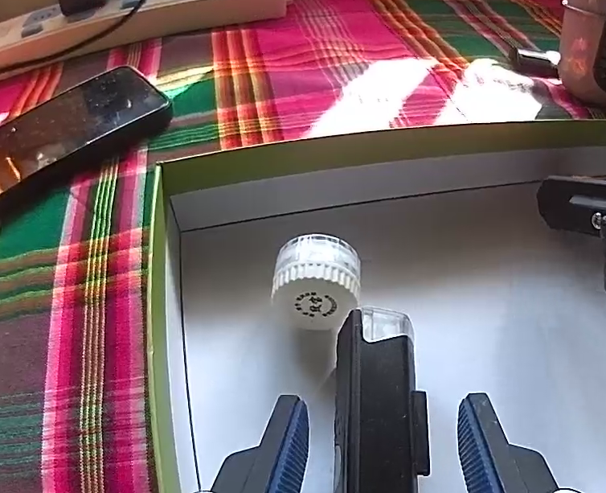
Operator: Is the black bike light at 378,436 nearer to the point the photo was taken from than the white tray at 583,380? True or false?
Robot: true
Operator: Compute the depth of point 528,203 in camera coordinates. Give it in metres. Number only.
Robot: 0.197
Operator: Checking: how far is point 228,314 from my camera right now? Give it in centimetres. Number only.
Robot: 16.6
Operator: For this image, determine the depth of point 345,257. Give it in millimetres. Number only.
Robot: 150
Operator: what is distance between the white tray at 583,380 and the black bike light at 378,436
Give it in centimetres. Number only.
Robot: 8.3
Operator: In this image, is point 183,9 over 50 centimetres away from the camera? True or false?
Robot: false
